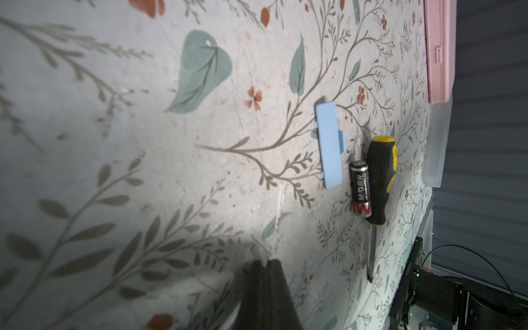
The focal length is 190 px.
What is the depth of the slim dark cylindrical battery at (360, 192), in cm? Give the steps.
Physical size ≈ 4.6 cm
Opposite edges: (358, 160), (362, 215)
Apparent size = √((362 − 358)² + (215 − 160)²) = 55 px
Depth = focal length × physical size / apparent size = 190 × 4.6 / 55 = 15.9 cm
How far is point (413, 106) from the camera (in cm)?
29.3
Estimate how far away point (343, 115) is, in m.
0.145
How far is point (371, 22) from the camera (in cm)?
16.6
